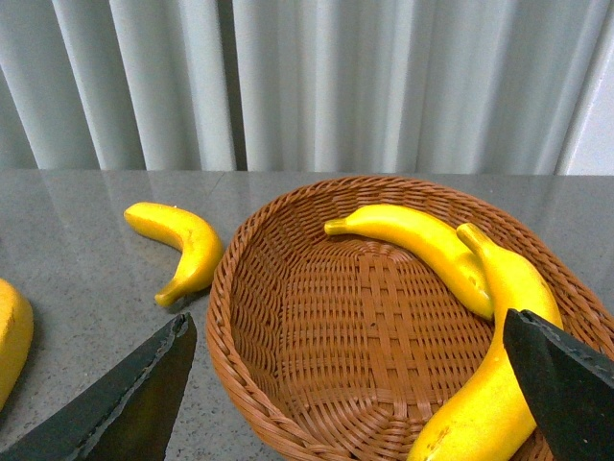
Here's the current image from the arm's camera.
1. If I tell the robot to shift its gripper leftward in the camera frame, will that help it reach the smaller banana near (15, 309)?
yes
2. From the camera's view, is it false that the smaller banana near (15, 309) is to the left of the gripper?
no
